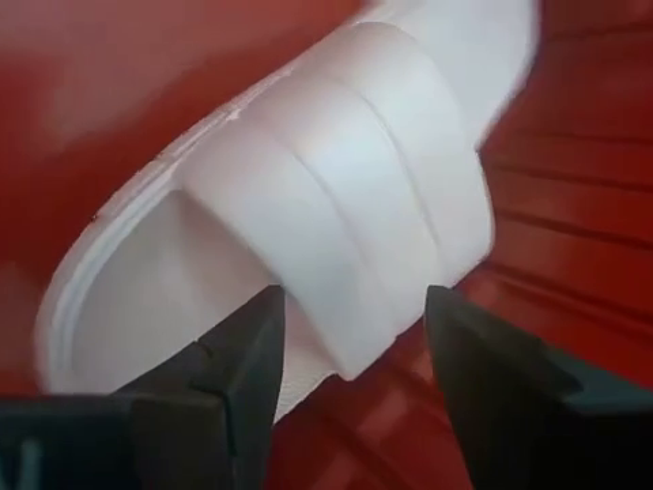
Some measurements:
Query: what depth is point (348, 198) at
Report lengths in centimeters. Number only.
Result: 13.0
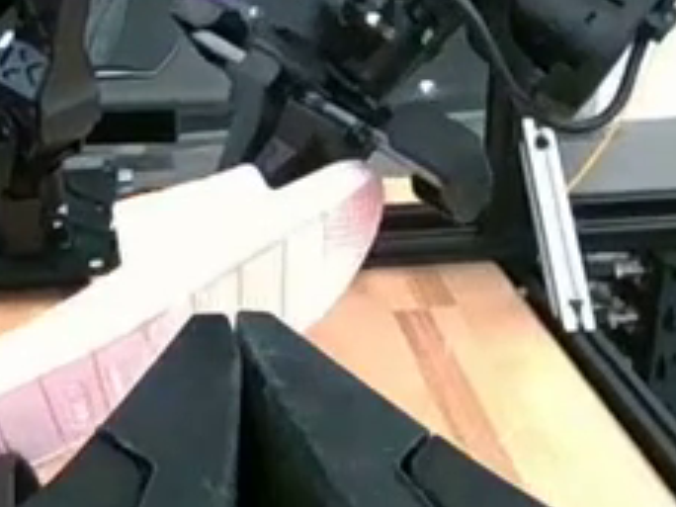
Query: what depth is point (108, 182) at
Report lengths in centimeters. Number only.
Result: 83.6
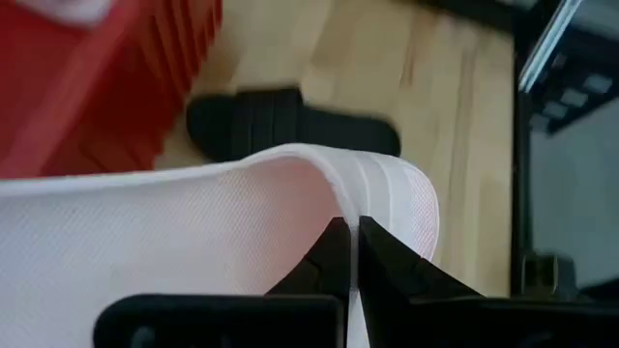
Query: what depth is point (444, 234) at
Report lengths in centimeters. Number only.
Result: 40.4
